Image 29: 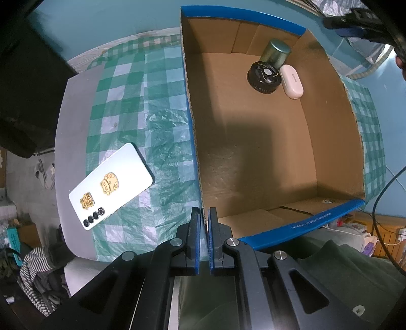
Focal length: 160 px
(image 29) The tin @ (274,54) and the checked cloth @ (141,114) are 0.248 m apart.
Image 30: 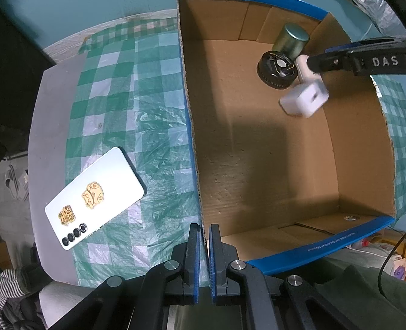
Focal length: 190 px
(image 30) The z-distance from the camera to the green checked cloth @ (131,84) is 0.231 m.
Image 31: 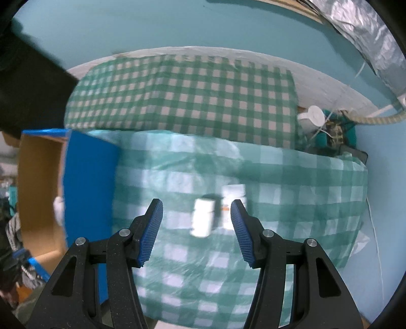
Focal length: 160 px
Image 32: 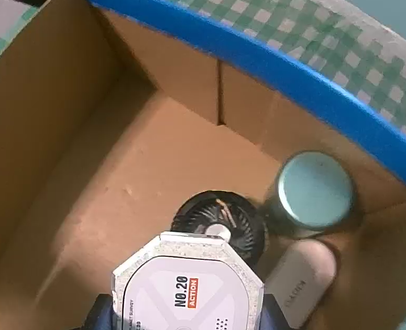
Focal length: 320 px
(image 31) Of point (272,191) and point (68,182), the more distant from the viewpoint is point (272,191).
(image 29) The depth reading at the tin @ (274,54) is 0.191 m.
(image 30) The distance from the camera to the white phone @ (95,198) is 0.202 m.
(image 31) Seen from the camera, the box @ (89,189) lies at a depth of 0.172 m.
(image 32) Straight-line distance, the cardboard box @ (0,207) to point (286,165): 0.190 m.
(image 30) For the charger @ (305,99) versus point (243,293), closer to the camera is point (243,293).
